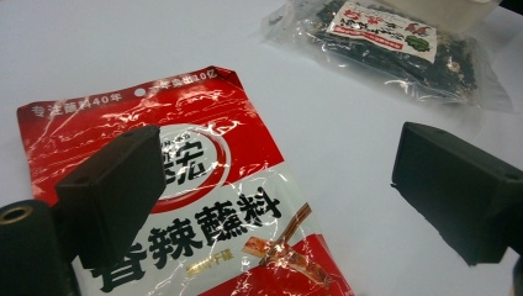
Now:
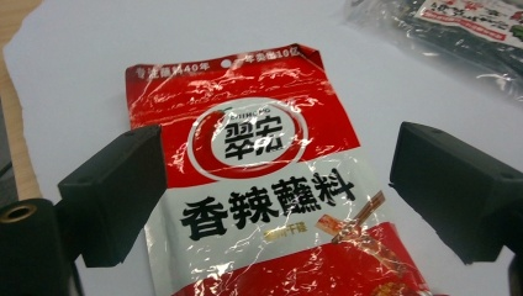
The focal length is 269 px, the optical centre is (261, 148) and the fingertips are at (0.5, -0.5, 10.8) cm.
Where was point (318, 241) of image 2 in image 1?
[245, 266]
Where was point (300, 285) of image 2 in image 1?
out of view
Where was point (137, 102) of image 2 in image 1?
[37, 144]
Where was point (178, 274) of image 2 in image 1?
out of view
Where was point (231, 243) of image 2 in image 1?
[150, 287]
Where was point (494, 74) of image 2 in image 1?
[397, 80]
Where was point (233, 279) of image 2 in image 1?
out of view
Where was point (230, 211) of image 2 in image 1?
[149, 251]
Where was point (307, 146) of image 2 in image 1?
[231, 168]
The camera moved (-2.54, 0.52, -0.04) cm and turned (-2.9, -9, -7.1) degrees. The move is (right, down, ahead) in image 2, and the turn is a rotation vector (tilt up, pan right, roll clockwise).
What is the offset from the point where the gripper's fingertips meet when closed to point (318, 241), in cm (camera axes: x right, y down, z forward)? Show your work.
Match in image 1: (245, 266)
Lens distortion: small
With the camera's turn undone = (245, 266) rotated by (2.9, 9, 7.1) degrees = (274, 250)
Disparity in x = 274 - 318 = -44 px
Pixels from centre = 274 - 261 = 13 px
Depth = (focal length · move right - pixels from centre · move ahead) / disparity = (269 · (-2.54) - 13 · (-0.04)) / (-44) = (-683.26 - (-0.52)) / (-44) = -682.74 / (-44) = 15.5 cm
Right of the camera = (x - centre x) · depth / focal length = (318 - 261) · 15.5 / 269 = 3.3 cm
Down from the camera = (y - centre y) · depth / focal length = (241 - 148) · 15.5 / 269 = 5.4 cm
From the fingertips = (right, down, depth) - fingertips = (3.3, 5.4, 15.5) - (0.5, -0.5, 10.8) = (2.8, 5.9, 4.7) cm
Would the fingertips close on that exact spot? no
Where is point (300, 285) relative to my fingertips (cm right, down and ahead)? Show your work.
Match in image 1: out of view, so can't triangulate
Depth ≈ 13.5 cm
Right of the camera = (x - centre x) · depth / focal length = (300 - 261) · 13.5 / 269 = 2.0 cm
Down from the camera = (y - centre y) · depth / focal length = (285 - 148) · 13.5 / 269 = 6.9 cm
From the fingertips = (right, down, depth) - fingertips = (2.0, 6.9, 13.5) - (0.5, -0.5, 10.8) = (1.5, 7.4, 2.7) cm
Would the fingertips close on that exact spot? no
